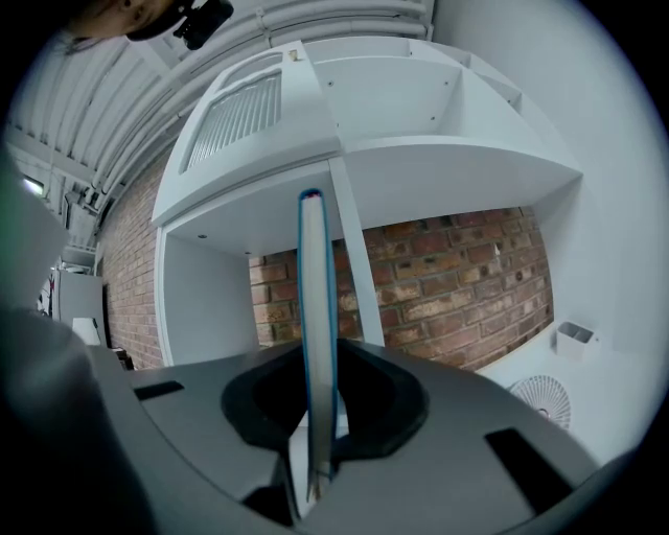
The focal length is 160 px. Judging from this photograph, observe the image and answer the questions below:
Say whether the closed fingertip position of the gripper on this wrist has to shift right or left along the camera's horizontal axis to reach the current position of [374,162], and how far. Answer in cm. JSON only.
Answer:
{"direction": "right", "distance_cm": 5.4}

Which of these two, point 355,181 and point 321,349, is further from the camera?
point 355,181

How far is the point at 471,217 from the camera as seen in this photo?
1.323 ft

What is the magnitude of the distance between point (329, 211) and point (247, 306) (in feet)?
0.957

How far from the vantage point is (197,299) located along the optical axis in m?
0.213

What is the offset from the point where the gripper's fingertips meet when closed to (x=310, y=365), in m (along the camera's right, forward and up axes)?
(-0.005, -0.031, -0.001)

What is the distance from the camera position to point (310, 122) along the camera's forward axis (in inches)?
5.22

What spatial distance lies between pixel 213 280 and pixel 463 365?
68.1 cm

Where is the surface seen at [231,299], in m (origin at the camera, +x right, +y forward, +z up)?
(-0.216, 0.298, -0.075)

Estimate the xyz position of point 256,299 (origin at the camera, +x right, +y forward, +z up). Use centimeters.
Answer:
(-23.8, 45.8, -10.9)

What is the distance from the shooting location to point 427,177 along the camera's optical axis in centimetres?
19.3

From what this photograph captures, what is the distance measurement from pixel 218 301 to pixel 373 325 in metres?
0.290

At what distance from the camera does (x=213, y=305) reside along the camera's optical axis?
247 millimetres

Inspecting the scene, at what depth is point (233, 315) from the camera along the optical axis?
0.961 ft

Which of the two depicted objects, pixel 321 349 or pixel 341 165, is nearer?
pixel 321 349

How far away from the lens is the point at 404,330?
15.33 inches

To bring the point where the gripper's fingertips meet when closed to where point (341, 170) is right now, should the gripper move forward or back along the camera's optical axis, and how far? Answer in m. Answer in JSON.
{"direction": "forward", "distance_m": 0.035}

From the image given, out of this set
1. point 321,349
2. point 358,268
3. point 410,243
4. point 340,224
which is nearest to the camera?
point 321,349

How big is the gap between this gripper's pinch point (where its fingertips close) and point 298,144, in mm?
172

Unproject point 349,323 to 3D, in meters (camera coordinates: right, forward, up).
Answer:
(0.044, 0.412, -0.160)

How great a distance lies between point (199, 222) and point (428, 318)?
0.532 metres

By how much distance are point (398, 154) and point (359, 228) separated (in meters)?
0.109

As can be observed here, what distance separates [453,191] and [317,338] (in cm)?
33.0

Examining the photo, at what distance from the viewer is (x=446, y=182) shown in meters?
0.208

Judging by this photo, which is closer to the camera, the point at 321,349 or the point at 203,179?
the point at 321,349

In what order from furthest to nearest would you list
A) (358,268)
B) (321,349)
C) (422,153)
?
1. (422,153)
2. (358,268)
3. (321,349)

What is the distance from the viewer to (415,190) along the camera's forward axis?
0.229 meters
